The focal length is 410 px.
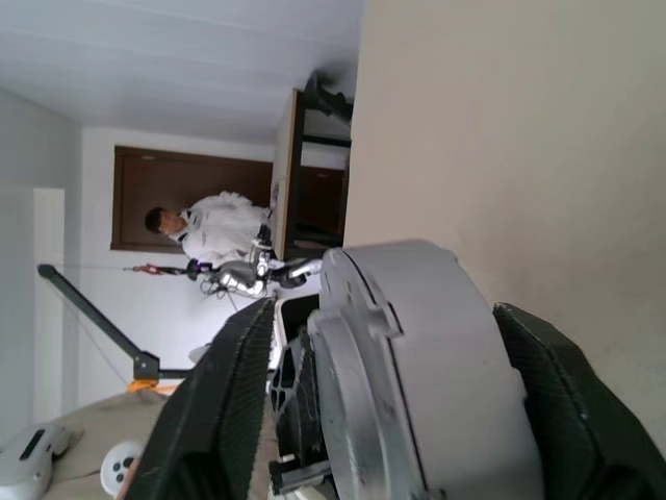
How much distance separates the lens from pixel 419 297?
0.082 metres

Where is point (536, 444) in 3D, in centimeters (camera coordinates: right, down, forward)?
(3.7, 3.4, 7.2)

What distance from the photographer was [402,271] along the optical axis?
87 millimetres

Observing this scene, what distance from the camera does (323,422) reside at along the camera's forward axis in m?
0.124

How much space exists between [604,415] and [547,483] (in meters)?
0.016

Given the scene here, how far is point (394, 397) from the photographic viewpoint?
71mm

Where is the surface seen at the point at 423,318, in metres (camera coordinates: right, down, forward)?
(0.018, 0.013, 0.079)

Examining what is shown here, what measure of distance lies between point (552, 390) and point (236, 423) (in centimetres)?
5.5

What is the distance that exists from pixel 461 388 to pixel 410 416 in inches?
0.43

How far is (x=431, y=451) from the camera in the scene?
0.068 m

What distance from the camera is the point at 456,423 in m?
0.070

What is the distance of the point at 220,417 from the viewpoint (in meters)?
0.066

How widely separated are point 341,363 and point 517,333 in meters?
0.038

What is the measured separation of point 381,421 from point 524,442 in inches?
0.99

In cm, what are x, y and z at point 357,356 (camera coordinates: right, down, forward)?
(0.6, 2.3, 8.9)

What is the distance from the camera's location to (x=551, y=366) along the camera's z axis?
0.239 ft

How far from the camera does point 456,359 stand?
0.246ft
